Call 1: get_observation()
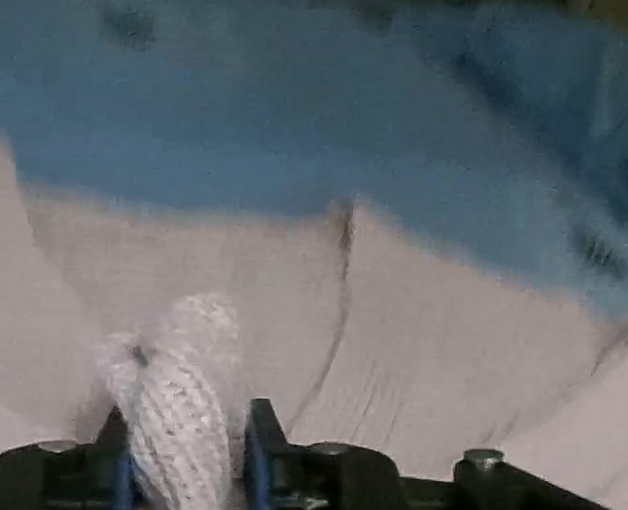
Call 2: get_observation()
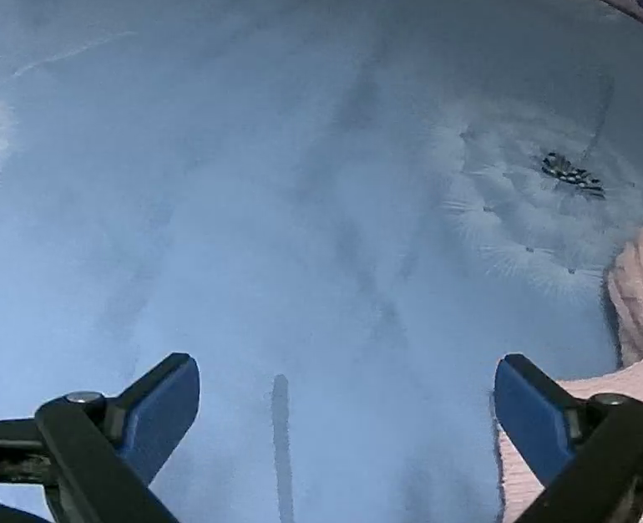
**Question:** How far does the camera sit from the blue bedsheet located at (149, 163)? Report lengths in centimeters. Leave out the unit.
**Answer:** 30.0

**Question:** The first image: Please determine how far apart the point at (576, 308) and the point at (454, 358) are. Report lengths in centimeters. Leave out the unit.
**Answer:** 10.3

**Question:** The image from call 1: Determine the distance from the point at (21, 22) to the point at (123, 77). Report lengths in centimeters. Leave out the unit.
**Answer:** 8.1

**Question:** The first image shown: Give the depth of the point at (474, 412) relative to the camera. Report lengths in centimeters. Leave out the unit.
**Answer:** 26.8

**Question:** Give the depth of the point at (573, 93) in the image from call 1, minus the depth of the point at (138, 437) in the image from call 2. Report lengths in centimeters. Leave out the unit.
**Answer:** 59.4

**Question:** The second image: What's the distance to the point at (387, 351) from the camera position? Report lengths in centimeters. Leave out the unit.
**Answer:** 25.7

